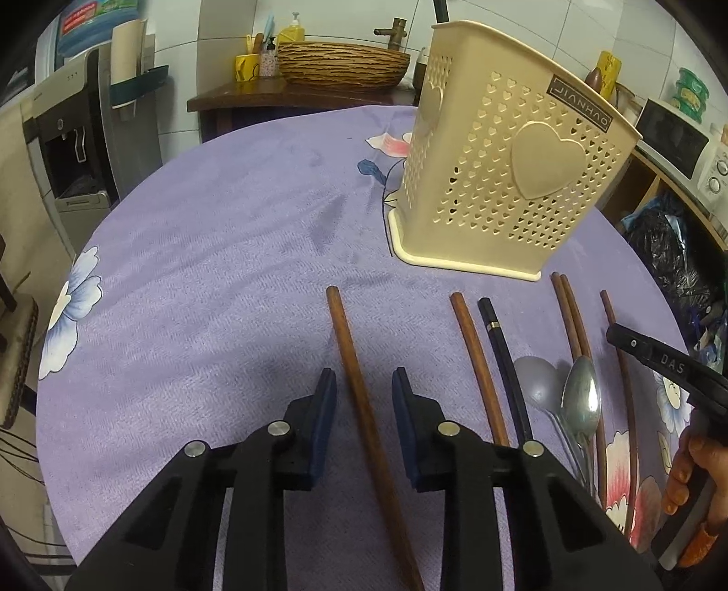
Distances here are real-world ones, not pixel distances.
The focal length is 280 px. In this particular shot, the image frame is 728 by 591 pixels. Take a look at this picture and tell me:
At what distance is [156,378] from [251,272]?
0.08 m

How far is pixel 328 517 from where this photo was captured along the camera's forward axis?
88 millimetres

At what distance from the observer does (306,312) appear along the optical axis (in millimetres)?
149

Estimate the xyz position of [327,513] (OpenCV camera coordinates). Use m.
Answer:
(-0.015, 0.089, 0.089)

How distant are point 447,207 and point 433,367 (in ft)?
0.30

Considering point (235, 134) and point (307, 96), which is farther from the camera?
point (307, 96)

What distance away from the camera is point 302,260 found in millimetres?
171

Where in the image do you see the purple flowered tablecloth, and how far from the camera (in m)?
(217, 255), 0.163 m

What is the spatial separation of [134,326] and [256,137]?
0.889ft

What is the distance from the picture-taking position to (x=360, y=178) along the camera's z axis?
247 millimetres

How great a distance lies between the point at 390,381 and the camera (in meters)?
0.13

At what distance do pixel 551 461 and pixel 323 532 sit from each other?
0.296ft

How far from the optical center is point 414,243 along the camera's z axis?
0.18m

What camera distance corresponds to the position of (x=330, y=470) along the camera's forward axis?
0.10 m

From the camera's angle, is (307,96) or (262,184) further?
(307,96)

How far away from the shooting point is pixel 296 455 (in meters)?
0.07

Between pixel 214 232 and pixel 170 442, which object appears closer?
pixel 170 442

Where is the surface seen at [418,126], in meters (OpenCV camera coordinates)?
(0.034, -0.107, 0.152)

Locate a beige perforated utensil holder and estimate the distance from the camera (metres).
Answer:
[510, 172], 0.131 metres

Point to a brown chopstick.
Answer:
(474, 355)
